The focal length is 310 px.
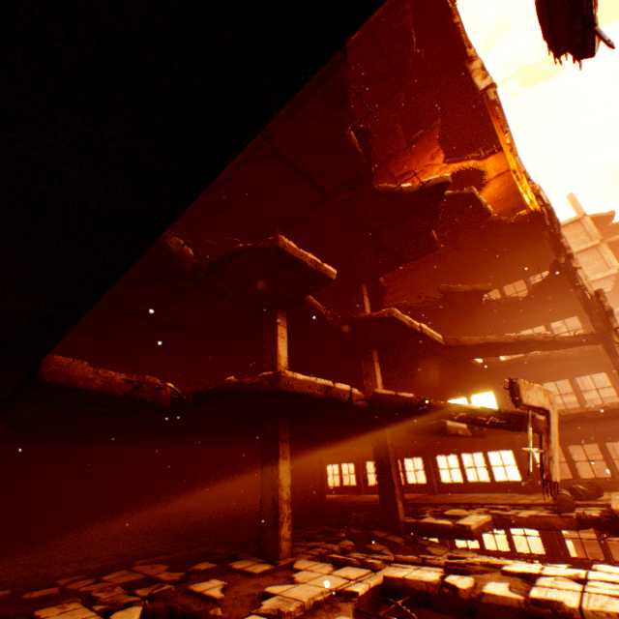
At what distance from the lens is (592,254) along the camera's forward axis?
27.4 m

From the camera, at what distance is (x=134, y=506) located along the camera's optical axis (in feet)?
36.4

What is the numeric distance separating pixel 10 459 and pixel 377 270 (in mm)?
13763

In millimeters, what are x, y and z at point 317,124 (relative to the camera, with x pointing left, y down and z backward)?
(-193, -4348, -7266)

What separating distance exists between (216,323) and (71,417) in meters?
4.30

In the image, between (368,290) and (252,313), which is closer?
(252,313)

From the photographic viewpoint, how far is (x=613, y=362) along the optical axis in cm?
1105

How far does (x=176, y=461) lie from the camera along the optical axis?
499 inches

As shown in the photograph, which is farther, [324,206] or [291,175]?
[324,206]

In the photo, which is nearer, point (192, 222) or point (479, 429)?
point (192, 222)

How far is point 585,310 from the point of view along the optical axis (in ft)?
39.5

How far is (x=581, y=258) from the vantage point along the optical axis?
91.5ft

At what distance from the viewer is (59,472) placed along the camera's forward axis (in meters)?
9.95

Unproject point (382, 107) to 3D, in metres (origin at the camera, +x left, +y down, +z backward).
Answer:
(-3.05, -8.42, -12.93)

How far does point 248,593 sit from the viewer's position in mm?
4676

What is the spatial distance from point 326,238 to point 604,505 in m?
12.9

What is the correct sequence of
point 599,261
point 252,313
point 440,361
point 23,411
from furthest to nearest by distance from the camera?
point 599,261 > point 440,361 > point 252,313 > point 23,411

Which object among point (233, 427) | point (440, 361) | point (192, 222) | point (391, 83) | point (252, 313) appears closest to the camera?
point (233, 427)

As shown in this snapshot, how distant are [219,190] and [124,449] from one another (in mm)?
9958

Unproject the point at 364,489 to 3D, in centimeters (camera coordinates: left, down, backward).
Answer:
(-366, 1209, -2075)

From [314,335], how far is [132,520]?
9168 millimetres

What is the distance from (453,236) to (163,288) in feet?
45.7

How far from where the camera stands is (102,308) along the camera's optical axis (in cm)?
827
